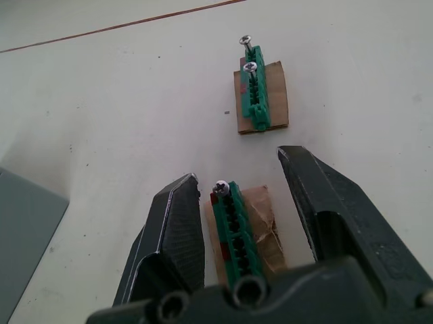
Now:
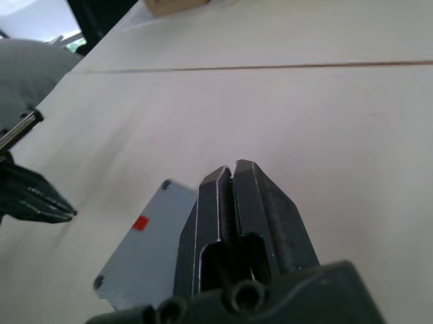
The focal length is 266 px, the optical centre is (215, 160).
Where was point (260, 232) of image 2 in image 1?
on the gripper
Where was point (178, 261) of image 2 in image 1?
on the gripper
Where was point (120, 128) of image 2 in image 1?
out of view
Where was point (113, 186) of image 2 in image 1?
out of view
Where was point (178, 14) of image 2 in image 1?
out of view
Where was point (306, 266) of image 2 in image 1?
on the gripper
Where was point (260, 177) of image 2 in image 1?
on the gripper
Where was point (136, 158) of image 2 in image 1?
out of view
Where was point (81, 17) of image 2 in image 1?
out of view
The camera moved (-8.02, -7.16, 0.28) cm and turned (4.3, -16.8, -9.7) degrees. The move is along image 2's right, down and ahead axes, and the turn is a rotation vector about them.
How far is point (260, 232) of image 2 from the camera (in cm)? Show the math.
Match in image 1: it moves with the camera, so can't triangulate
Depth ≈ 6.1 cm
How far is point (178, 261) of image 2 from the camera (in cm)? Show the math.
Match in image 1: it moves with the camera, so can't triangulate
Depth ≈ 6.4 cm
